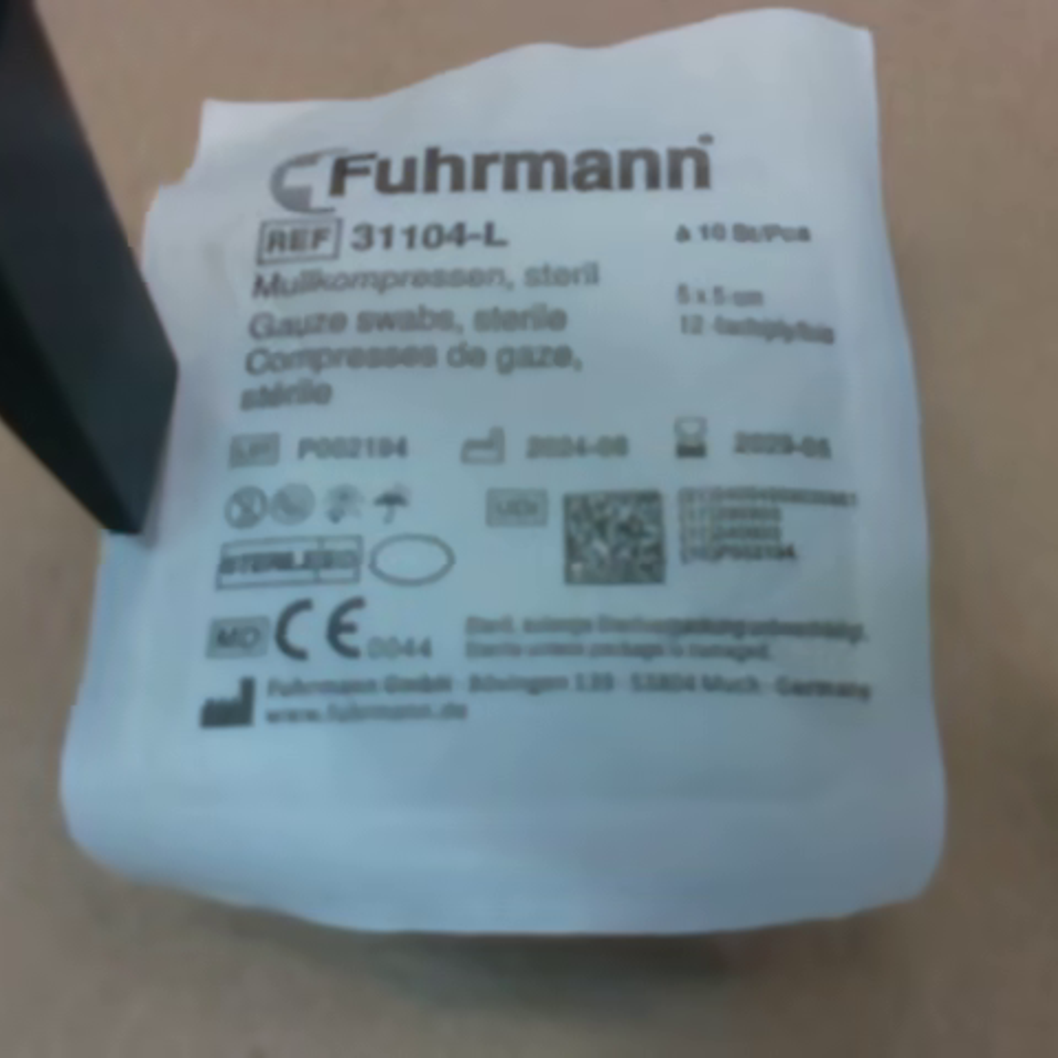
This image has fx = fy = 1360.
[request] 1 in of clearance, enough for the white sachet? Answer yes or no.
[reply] no
